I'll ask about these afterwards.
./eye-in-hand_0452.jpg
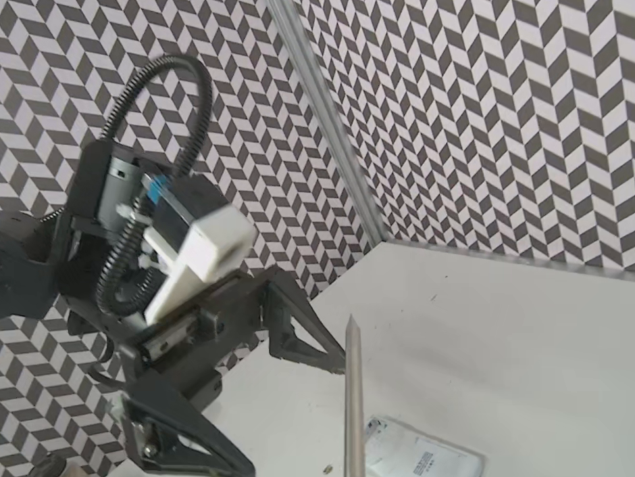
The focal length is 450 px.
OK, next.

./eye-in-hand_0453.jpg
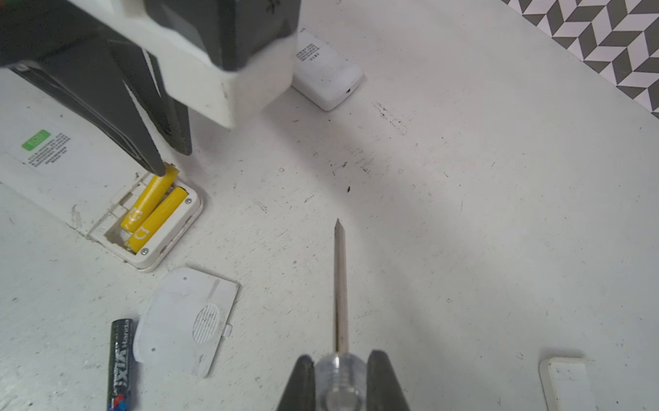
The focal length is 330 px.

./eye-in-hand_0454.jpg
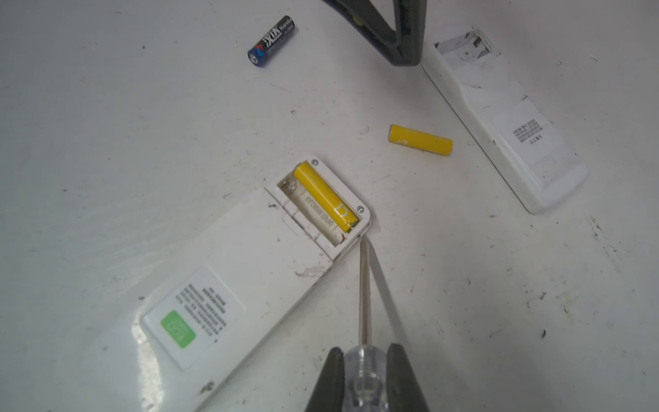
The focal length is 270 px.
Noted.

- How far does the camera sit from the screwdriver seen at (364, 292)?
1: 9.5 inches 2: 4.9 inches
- 2: 4.9 inches
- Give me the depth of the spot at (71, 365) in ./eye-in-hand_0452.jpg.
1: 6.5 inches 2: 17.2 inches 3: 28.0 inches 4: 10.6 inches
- 3: 28.0 inches
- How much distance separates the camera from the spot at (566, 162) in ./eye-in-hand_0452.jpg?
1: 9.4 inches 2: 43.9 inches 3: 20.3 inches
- 3: 20.3 inches
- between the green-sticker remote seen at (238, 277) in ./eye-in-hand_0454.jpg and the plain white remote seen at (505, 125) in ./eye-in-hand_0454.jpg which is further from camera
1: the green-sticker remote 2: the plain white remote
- 2: the plain white remote
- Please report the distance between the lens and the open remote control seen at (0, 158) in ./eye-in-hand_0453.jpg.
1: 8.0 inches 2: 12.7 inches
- 1: 8.0 inches
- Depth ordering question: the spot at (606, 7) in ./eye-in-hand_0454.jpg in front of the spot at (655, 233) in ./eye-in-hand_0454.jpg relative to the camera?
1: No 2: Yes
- 1: No
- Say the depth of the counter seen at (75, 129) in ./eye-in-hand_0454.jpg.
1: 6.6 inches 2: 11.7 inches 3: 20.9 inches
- 1: 6.6 inches
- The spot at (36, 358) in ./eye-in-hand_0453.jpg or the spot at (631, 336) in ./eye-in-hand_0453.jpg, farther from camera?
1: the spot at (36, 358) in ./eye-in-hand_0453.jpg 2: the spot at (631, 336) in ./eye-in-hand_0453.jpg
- 2: the spot at (631, 336) in ./eye-in-hand_0453.jpg
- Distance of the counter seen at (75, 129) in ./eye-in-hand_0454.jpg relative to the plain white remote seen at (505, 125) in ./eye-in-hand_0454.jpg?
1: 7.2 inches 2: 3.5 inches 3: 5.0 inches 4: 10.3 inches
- 4: 10.3 inches
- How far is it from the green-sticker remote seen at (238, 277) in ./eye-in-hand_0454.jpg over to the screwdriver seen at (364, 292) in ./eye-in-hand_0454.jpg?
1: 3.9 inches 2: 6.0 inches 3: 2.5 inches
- 3: 2.5 inches
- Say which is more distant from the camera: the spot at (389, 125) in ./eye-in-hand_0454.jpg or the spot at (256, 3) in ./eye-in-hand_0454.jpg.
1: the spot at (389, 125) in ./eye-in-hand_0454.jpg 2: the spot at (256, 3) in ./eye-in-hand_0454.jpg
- 2: the spot at (256, 3) in ./eye-in-hand_0454.jpg
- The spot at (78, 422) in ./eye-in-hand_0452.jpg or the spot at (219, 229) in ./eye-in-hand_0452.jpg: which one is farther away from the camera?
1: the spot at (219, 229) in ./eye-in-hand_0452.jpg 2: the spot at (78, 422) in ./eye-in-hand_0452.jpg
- 2: the spot at (78, 422) in ./eye-in-hand_0452.jpg
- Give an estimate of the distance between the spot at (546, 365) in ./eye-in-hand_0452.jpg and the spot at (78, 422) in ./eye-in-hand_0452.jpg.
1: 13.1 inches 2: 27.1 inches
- 2: 27.1 inches
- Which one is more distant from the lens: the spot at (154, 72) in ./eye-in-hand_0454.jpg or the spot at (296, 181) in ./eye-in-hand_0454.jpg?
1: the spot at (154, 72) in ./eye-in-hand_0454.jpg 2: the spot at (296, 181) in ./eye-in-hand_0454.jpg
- 1: the spot at (154, 72) in ./eye-in-hand_0454.jpg
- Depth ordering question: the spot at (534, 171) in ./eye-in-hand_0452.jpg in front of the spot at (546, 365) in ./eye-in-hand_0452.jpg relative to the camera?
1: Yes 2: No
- 2: No
